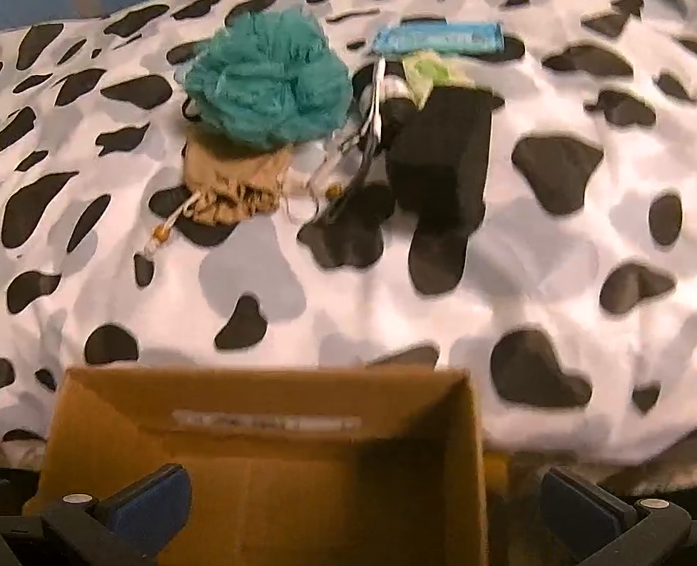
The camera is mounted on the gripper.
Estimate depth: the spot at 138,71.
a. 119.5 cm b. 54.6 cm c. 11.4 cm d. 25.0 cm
b. 54.6 cm
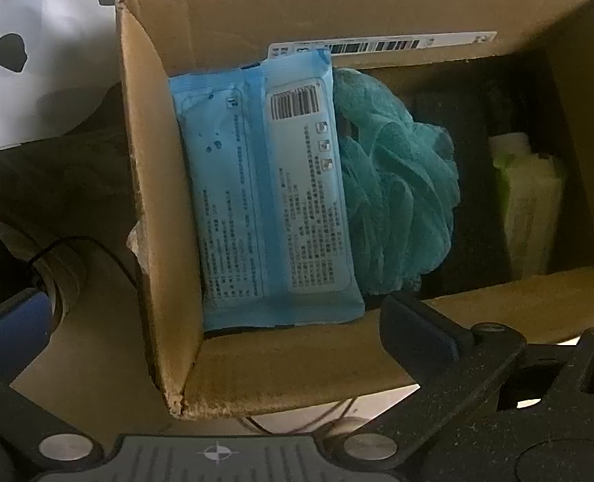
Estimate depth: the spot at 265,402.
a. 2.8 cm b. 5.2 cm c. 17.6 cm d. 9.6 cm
c. 17.6 cm
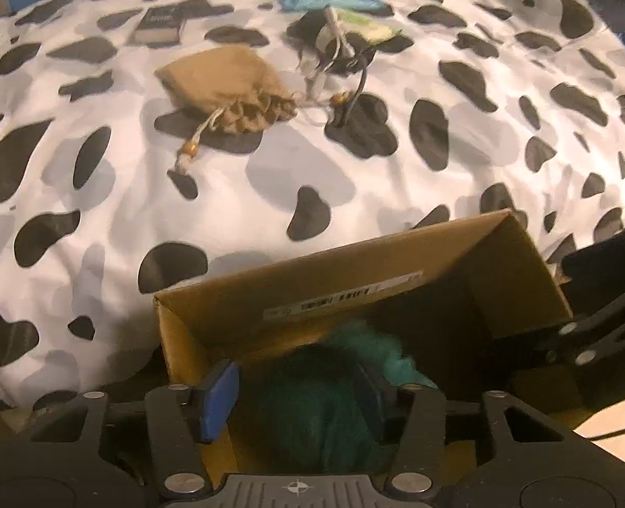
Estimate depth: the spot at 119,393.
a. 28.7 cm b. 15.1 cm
a. 28.7 cm
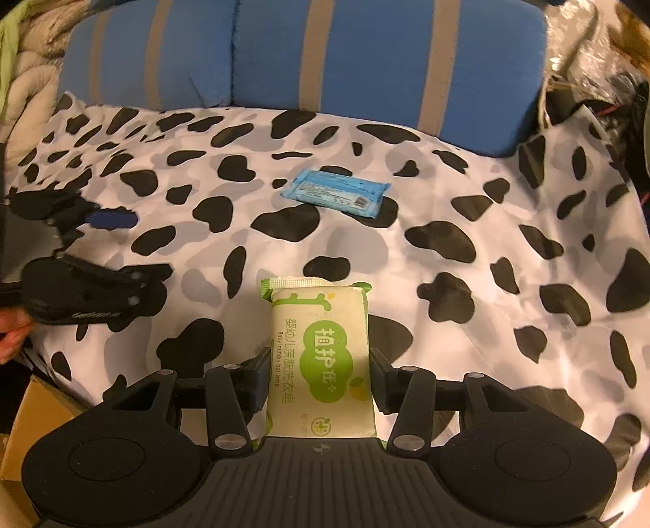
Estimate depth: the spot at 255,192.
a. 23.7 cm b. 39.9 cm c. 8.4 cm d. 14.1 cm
b. 39.9 cm
